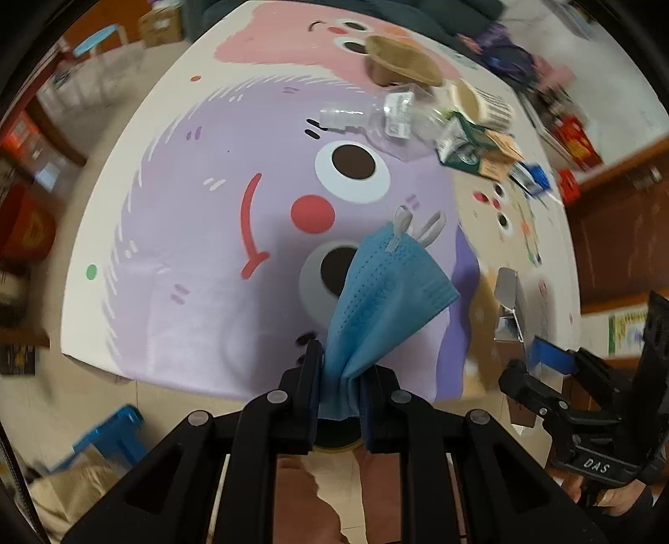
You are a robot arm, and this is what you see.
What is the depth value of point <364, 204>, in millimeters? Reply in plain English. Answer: The distance from the camera to point <364, 204> is 196 mm.
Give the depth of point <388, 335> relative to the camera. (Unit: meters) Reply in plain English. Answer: In this image, the depth of point <388, 335> is roughly 0.083 m.
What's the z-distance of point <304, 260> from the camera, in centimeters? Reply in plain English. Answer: From the viewpoint of this photo, point <304, 260> is 17.5 cm away.
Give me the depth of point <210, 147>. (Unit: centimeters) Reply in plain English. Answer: Relative to the camera, point <210, 147> sits at a depth of 17.3 cm.
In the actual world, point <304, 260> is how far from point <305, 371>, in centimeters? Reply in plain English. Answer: Measured point to point, point <304, 260> and point <305, 371> are 9.8 cm apart.
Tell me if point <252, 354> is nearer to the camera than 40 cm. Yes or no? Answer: Yes
